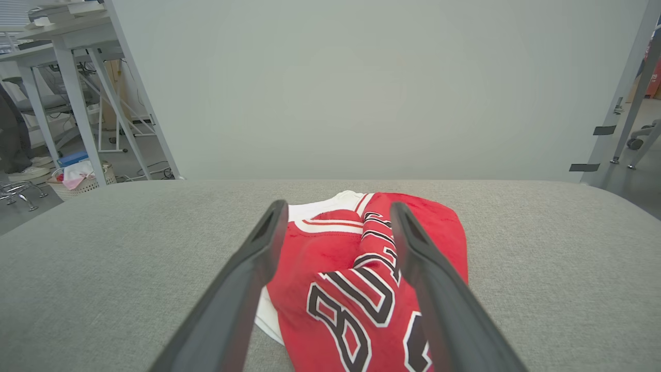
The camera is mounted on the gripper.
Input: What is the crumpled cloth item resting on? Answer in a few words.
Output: On a grey surface.
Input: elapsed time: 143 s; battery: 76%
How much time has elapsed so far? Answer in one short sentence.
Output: The elapsed time is 143 s.
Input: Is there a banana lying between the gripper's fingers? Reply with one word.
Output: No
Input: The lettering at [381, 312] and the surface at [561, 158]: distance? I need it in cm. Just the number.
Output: 68.7
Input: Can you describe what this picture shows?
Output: Two dark gripper fingers reach toward a crumpled red and white garment with lettering on a grey surface, with a pale panel behind it and desks and office chairs in the background.
